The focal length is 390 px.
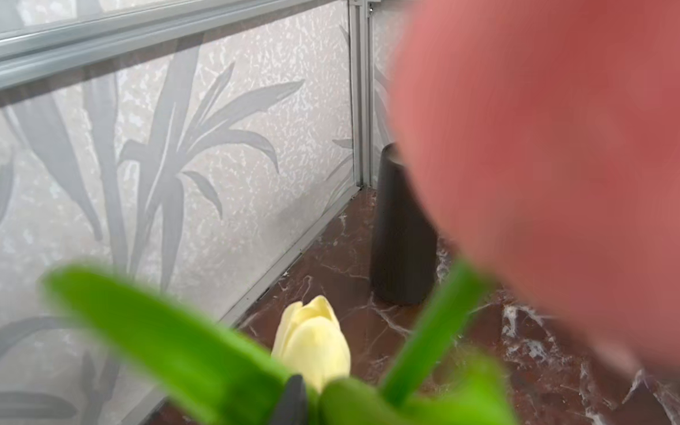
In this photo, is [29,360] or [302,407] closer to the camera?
[302,407]

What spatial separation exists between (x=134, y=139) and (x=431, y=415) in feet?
1.381

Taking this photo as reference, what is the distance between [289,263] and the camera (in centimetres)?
67.3

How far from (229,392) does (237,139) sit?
474mm

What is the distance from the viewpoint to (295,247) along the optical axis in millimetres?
702

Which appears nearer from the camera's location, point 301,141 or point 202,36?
point 202,36

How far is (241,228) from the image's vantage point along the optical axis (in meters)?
0.596

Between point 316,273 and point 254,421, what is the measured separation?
0.542 metres

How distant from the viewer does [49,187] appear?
35.7 centimetres

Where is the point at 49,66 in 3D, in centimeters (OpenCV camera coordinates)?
(-22.0, -10.5, 29.0)

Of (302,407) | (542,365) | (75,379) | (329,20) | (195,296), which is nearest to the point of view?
(302,407)

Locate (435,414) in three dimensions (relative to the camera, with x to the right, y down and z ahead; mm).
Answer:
(20, 38, 83)

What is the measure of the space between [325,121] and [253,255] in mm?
259

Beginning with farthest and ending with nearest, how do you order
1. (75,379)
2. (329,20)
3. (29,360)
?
1. (329,20)
2. (75,379)
3. (29,360)

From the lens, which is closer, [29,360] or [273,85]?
[29,360]

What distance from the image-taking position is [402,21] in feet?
2.138

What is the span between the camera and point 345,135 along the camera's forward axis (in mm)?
786

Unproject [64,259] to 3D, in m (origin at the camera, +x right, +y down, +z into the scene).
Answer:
(-0.267, 0.041, 0.387)

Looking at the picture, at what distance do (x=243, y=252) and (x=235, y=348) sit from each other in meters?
0.526

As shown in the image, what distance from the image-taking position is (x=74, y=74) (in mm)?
344

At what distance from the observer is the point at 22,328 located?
0.374 meters

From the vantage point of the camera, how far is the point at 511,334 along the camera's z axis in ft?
1.752

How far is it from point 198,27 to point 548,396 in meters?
0.548
